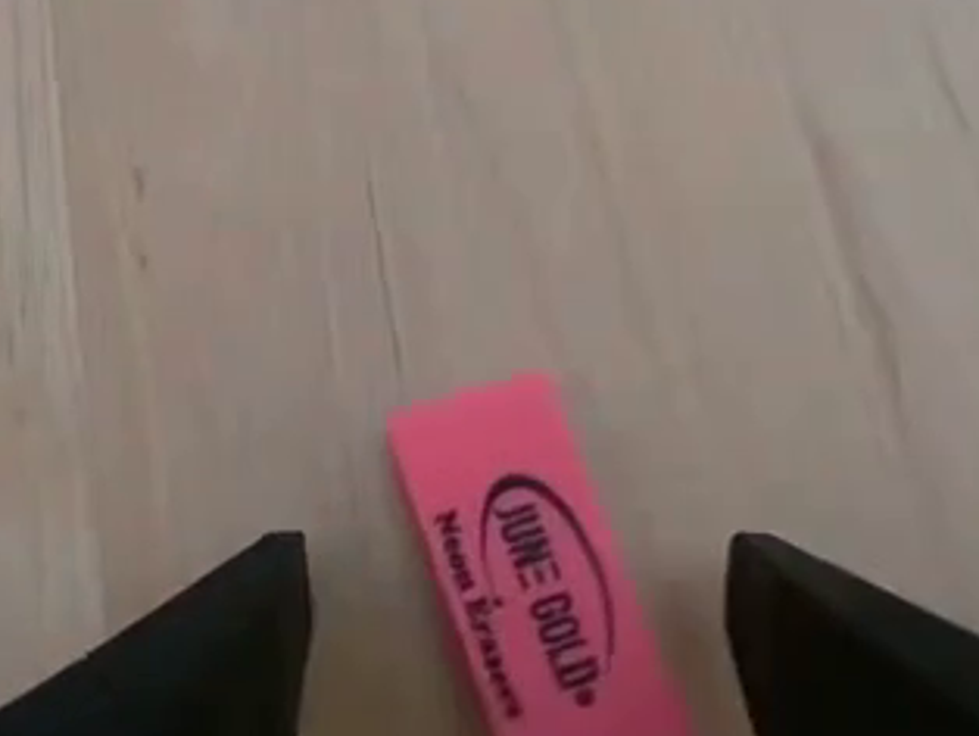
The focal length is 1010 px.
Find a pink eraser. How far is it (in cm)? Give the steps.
Position in the image: (575, 687)
Edge pixels: (464, 645), (632, 586)
Size in the image = √((632 − 464)² + (645 − 586)²) = 178 px
Actual size ≈ 1.9 cm
Distance = focal length × actual size ÷ size in the image = 1010 × 1.9 ÷ 178 = 10.8 cm
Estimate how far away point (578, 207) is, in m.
0.125
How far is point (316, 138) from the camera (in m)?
0.125
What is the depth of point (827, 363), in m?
0.122
